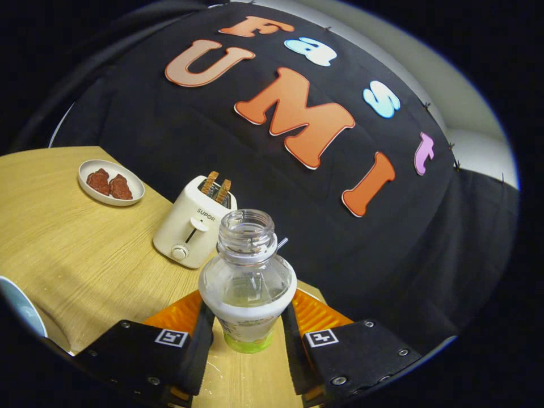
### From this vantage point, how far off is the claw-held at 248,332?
The camera is 0.099 metres from the claw-held at 248,332.

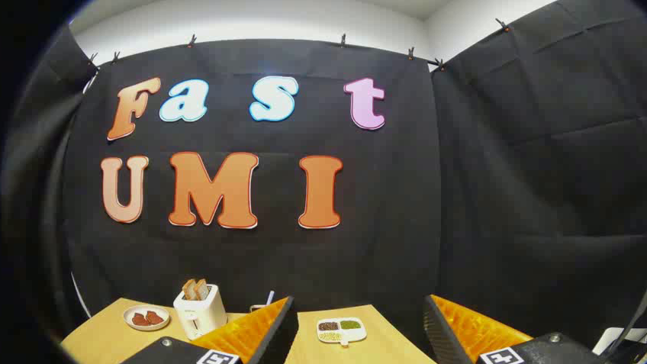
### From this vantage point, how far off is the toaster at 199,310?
The camera is 0.508 metres from the toaster at 199,310.

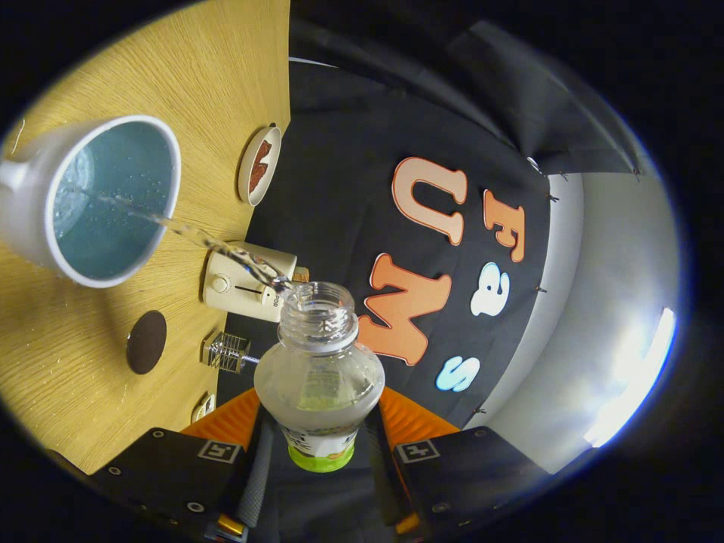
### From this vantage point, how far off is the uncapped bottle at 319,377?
The camera is 0.089 metres from the uncapped bottle at 319,377.

